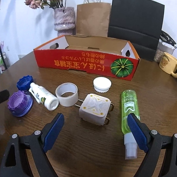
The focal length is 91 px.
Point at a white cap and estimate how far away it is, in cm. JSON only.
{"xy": [102, 84], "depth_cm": 20.1}
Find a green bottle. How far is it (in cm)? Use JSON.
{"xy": [129, 106], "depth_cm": 14.2}
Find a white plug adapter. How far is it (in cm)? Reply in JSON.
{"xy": [95, 111], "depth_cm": 13.1}
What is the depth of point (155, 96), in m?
0.206
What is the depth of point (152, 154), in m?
0.040
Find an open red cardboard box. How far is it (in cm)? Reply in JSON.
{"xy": [85, 62], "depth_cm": 23.1}
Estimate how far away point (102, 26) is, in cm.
39.0
